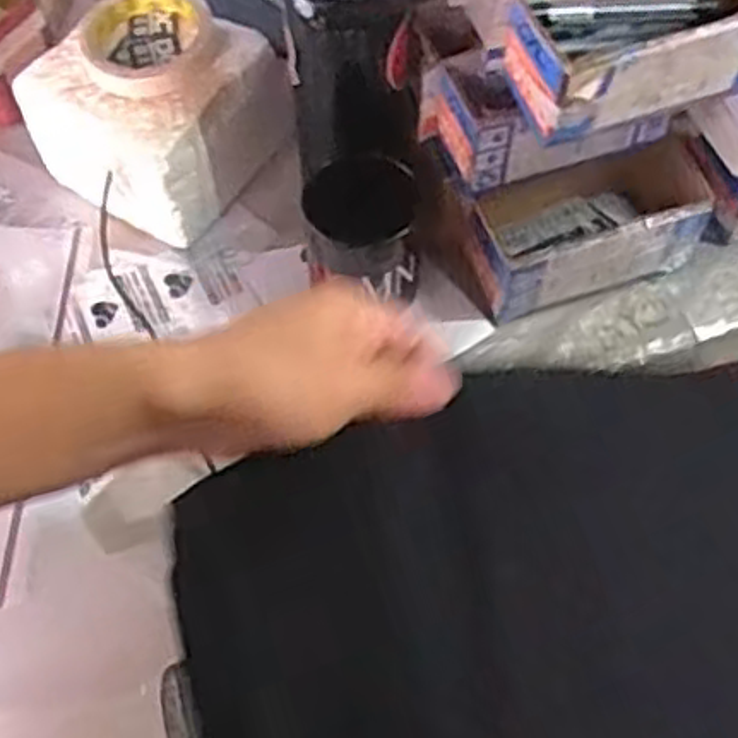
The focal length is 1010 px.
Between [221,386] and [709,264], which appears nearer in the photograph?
[221,386]

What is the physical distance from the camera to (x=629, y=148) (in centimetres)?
69.2

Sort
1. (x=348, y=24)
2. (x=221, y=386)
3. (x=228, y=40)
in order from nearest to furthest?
(x=221, y=386), (x=348, y=24), (x=228, y=40)

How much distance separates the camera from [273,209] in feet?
2.478

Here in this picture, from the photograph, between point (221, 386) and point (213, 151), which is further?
point (213, 151)

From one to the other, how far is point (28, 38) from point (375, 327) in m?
0.510

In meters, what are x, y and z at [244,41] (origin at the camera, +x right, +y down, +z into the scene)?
(-0.090, -0.236, 0.708)

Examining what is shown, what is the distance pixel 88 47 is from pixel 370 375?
40.9 centimetres

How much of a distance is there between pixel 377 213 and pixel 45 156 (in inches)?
10.58

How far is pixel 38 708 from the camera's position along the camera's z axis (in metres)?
0.676

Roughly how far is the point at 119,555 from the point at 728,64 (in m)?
0.489

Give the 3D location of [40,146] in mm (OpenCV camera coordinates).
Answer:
(-251, -171, 755)

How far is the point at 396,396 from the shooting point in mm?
446

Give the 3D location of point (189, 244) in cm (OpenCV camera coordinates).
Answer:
(-13.8, -9.7, 76.4)

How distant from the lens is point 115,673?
0.684 metres

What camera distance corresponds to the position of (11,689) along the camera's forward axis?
658 mm

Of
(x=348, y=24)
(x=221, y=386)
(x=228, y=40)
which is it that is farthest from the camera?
(x=228, y=40)

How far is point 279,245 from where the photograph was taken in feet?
2.485

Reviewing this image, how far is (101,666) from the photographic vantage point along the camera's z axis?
2.218 feet

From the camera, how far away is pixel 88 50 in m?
0.705
